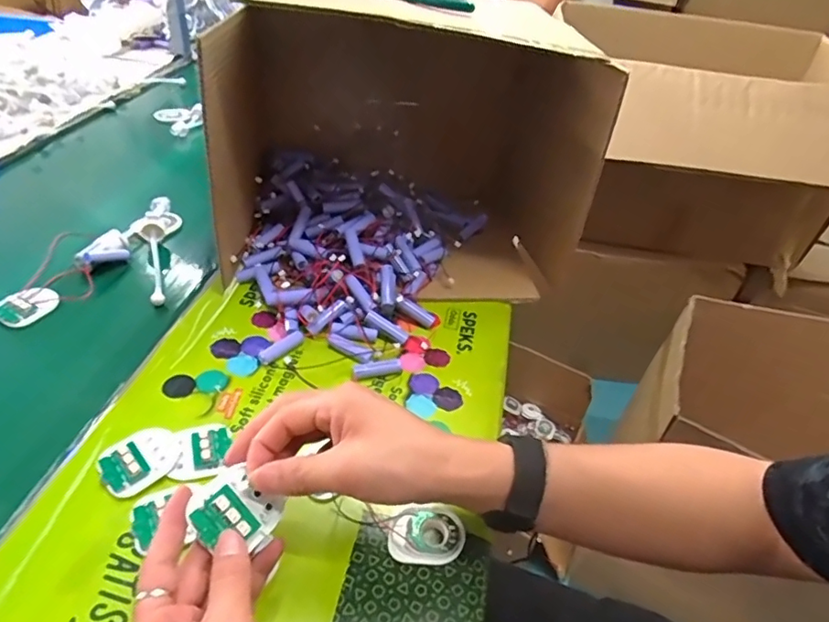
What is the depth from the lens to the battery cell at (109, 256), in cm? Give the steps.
Edges: (81, 258), (130, 253)
Physical size across the line of sight ≈ 5.7 cm
Apparent size = √((130 − 81)² + (258 − 253)²) = 49 px
Focal length ≈ 550 px
Distance from the camera = focal length × physical size ÷ apparent size = 550 × 5.7 ÷ 49 = 64.0 cm
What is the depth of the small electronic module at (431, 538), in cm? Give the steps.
Edges: (387, 535), (466, 535)
Physical size across the line of sight ≈ 6.0 cm
Apparent size = 466 − 387 = 79 px
Distance from the camera = focal length × physical size ÷ apparent size = 550 × 6.0 ÷ 79 = 41.8 cm
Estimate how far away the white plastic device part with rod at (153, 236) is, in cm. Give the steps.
Edges: (170, 205), (150, 297)
Physical size across the line of sight ≈ 11.2 cm
Apparent size = √((170 − 150)² + (297 − 205)²) = 94 px
Distance from the camera = focal length × physical size ÷ apparent size = 550 × 11.2 ÷ 94 = 65.5 cm
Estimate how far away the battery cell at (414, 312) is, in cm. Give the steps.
Edges: (395, 300), (435, 325)
Physical size across the line of sight ≈ 5.1 cm
Apparent size = √((435 − 395)² + (325 − 300)²) = 47 px
Distance from the camera = focal length × physical size ÷ apparent size = 550 × 5.1 ÷ 47 = 59.7 cm
